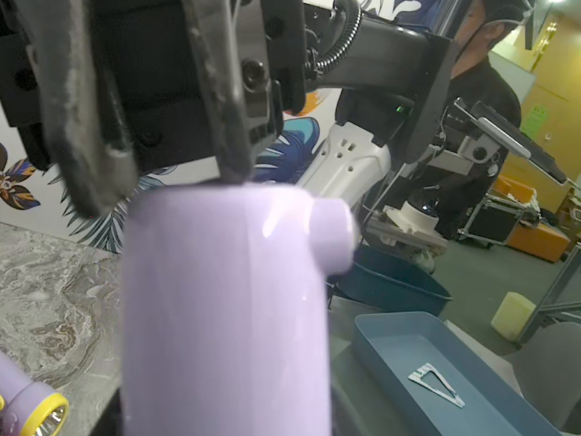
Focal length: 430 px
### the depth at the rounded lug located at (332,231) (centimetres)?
8.2 centimetres

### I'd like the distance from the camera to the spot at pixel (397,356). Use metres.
0.712 metres

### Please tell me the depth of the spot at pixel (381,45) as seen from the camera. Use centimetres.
32.3 centimetres

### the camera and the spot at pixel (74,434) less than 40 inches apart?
yes

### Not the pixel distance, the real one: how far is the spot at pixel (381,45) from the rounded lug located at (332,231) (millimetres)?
277 millimetres

